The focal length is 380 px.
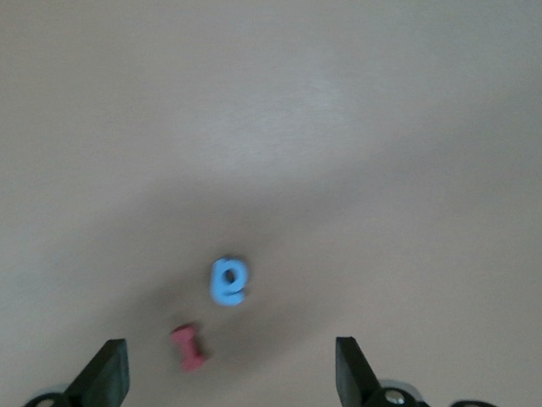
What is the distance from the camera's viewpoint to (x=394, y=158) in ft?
0.941

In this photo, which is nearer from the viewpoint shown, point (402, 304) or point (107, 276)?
point (107, 276)

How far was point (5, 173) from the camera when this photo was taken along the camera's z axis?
0.262 metres

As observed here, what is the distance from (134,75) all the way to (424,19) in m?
0.215

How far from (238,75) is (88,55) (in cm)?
10.7

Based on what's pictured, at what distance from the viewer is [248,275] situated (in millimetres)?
285

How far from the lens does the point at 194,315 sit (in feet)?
0.932

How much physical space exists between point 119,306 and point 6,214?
4.14 inches

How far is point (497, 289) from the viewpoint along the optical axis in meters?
0.304

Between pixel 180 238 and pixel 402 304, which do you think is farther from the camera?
pixel 402 304

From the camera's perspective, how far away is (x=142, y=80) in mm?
265

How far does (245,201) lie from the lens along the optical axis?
0.279 m

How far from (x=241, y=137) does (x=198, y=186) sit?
1.89 inches

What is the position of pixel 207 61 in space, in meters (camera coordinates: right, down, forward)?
(-0.045, -0.101, 0.268)

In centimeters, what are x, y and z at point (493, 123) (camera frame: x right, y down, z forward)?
(16.9, -6.1, 29.1)

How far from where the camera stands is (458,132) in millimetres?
290

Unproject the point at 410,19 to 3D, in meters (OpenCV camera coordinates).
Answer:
(0.102, -0.134, 0.279)

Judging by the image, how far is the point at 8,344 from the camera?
0.893 ft

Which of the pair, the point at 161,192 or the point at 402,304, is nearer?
the point at 161,192

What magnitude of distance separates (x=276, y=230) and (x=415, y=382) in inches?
6.63

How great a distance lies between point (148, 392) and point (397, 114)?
11.23 inches
